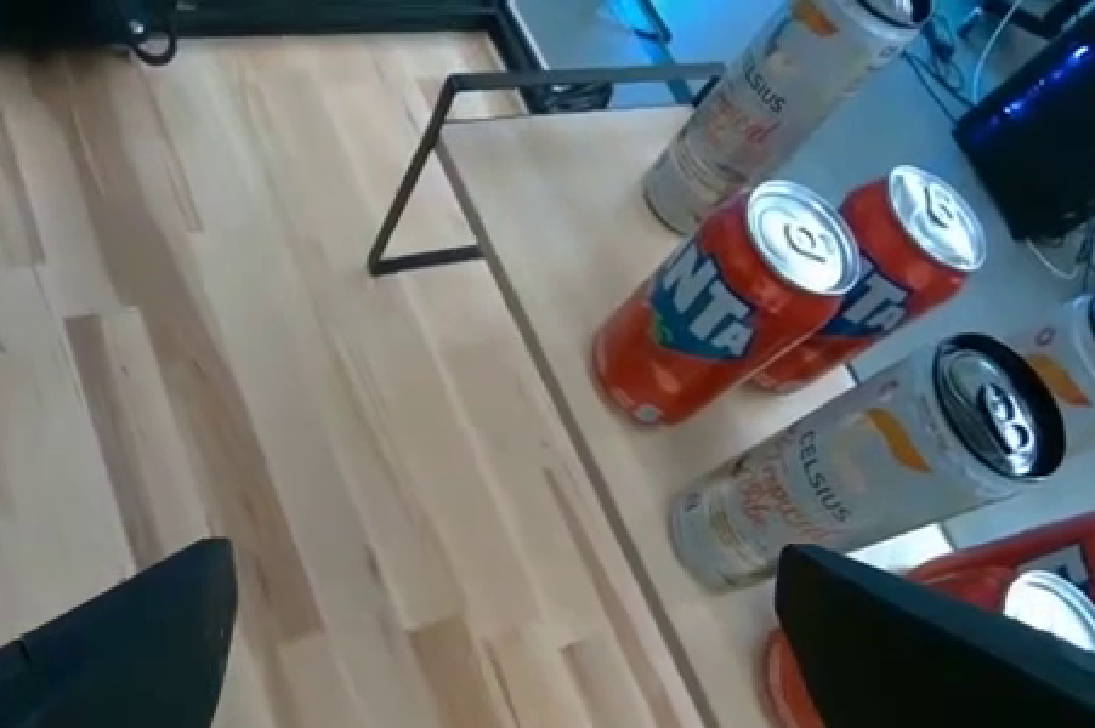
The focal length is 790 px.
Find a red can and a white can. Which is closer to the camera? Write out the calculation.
Red can: at (746, 289), depth: about 30.8 cm
White can: at (829, 40), depth: about 34.5 cm
Comparison: 30.8 < 34.5
Closer to the camera: red can
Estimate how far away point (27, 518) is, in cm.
42.5
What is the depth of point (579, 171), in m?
0.461
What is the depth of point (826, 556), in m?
0.099
